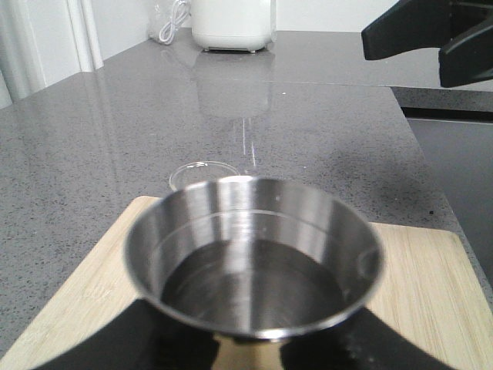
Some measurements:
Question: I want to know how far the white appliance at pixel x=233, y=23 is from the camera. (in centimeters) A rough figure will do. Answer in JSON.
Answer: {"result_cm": 91}

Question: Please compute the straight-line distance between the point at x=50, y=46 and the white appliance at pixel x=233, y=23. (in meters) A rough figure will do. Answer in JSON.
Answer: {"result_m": 0.41}

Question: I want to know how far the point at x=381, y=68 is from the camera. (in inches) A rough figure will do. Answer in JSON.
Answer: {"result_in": 33}

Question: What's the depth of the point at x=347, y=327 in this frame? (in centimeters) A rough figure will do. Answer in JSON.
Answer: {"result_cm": 7}

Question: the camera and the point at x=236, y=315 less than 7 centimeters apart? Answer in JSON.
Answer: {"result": false}

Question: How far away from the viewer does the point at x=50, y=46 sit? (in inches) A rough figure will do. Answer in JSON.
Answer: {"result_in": 28}

